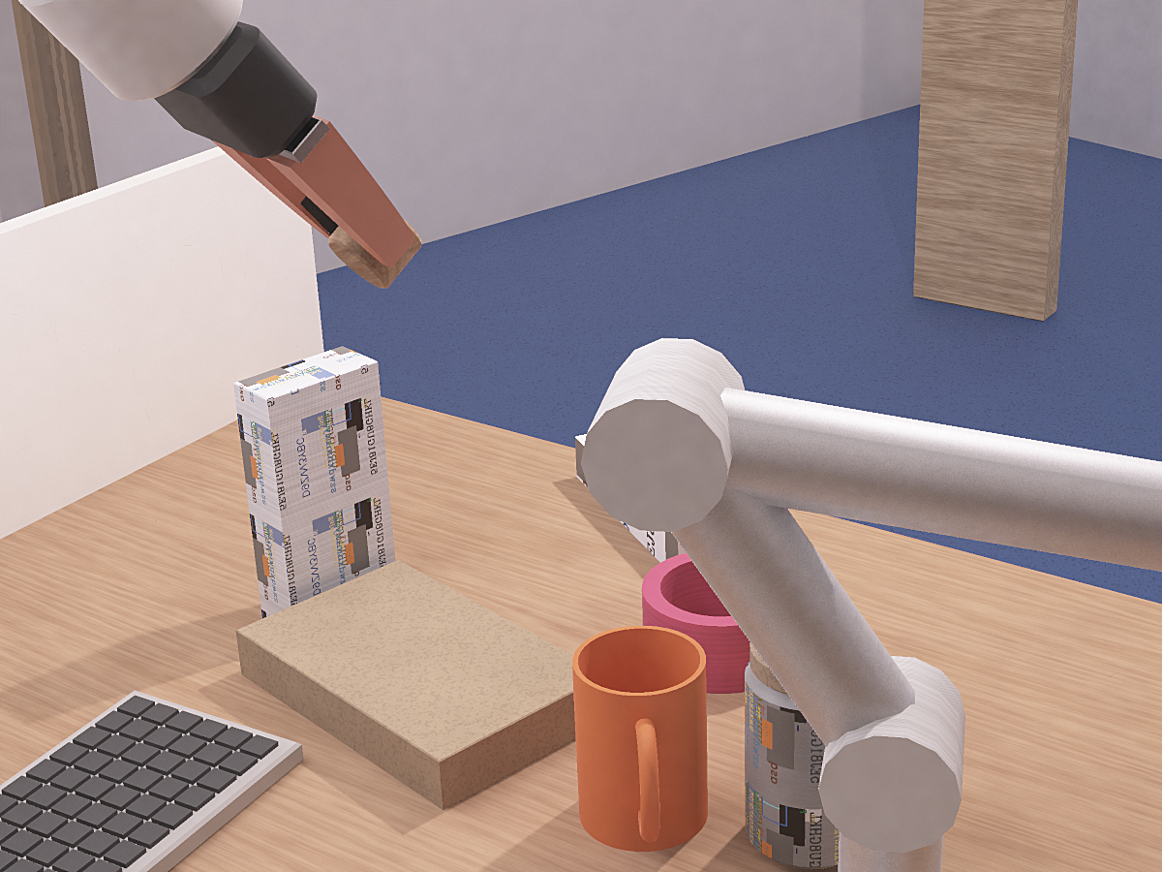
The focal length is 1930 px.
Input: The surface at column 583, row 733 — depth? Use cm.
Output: 103.4 centimeters.
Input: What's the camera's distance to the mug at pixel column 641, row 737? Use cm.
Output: 99.2 centimeters.
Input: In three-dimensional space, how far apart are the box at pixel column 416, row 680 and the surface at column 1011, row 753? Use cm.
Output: 35.1 centimeters.
